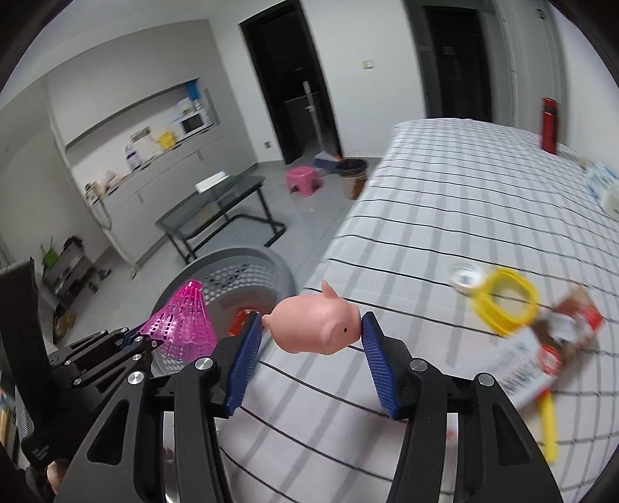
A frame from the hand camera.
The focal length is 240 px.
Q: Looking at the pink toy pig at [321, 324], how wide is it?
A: I'd put it at 0.041 m.
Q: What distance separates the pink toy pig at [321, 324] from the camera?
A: I'd estimate 0.106 m.
